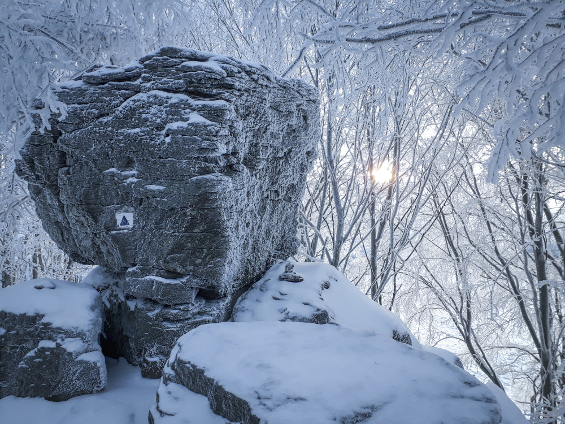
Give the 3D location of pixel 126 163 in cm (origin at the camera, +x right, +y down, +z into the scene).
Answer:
(-119, -37, 246)

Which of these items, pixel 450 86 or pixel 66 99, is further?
pixel 450 86

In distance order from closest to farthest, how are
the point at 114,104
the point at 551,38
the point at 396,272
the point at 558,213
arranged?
the point at 551,38, the point at 114,104, the point at 558,213, the point at 396,272

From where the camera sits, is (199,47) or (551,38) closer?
(551,38)

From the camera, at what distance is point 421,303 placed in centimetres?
729

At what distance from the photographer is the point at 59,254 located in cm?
939

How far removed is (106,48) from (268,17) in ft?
8.32

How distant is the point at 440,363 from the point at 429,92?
16.6ft

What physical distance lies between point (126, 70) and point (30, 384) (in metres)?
2.38

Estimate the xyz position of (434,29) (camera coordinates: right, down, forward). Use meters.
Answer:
(1.00, -1.20, 2.12)

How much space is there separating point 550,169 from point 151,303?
501cm

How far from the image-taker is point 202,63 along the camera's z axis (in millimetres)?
2346

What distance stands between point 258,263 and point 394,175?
305cm

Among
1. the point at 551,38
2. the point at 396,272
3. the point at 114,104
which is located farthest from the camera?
the point at 396,272

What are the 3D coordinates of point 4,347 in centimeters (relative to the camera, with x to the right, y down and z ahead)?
(-197, 97, 229)

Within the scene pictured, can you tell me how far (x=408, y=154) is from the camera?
6.10 metres

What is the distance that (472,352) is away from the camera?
4973 mm

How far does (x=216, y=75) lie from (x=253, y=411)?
2.10 m

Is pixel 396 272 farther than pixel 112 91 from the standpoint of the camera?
Yes

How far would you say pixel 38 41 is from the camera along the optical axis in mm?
2615

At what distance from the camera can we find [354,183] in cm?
495

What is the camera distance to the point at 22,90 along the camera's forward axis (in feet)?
8.63

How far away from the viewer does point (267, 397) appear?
1.43 meters
